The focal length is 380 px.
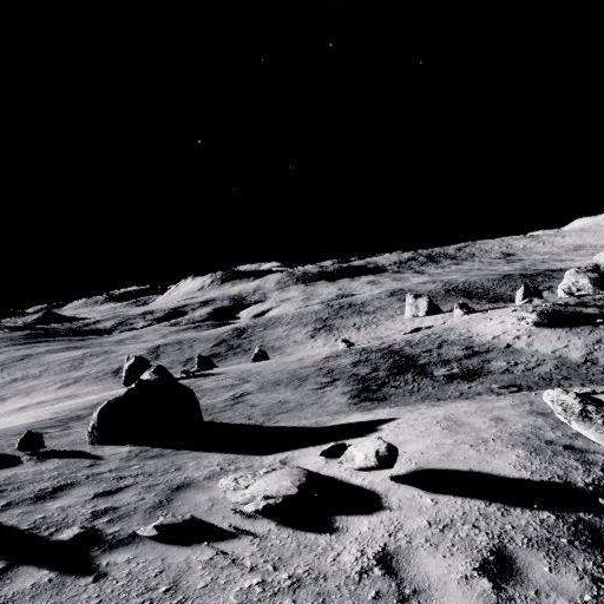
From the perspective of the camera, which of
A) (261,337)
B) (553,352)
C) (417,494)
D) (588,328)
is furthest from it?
(261,337)

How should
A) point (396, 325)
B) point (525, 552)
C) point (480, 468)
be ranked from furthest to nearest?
1. point (396, 325)
2. point (480, 468)
3. point (525, 552)

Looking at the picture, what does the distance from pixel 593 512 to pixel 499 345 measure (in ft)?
82.6

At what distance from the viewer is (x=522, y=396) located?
41.7ft

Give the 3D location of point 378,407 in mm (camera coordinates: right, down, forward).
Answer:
(2725, 3891, 14148)

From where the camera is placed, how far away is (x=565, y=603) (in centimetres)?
331

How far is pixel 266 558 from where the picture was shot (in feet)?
14.1

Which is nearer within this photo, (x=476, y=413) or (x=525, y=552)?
(x=525, y=552)

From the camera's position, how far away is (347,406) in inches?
572

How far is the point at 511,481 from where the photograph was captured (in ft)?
18.5

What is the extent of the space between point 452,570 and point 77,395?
49381mm

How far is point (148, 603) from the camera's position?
11.5 ft

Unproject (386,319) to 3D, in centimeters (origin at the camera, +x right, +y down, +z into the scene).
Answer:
(1661, 357, 7715)

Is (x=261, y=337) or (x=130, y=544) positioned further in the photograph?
(x=261, y=337)

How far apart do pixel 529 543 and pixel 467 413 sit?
608cm

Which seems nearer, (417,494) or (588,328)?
(417,494)

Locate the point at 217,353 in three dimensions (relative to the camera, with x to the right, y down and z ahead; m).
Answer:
(-15.42, 9.38, 67.40)

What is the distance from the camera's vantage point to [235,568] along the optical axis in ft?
13.5

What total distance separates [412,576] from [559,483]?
9.58 ft

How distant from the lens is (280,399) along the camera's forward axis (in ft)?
54.2

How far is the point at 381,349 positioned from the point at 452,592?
86.6 ft

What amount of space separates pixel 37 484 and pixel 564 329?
3208 cm

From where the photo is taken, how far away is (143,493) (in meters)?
6.35
